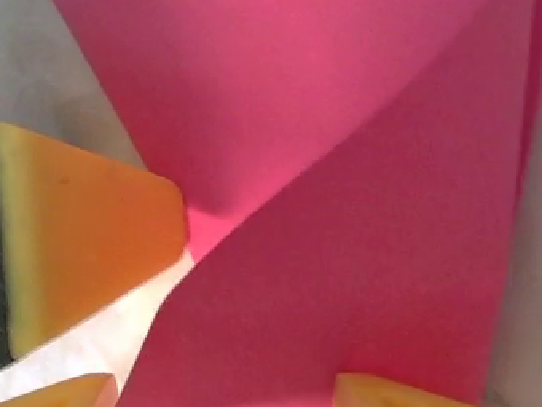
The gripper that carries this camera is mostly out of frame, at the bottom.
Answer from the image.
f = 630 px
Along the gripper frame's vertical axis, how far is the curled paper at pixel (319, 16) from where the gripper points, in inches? 2.0 in up
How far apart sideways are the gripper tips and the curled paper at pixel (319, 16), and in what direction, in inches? 0.6 in right
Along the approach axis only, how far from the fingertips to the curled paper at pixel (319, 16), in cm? 3.5 cm
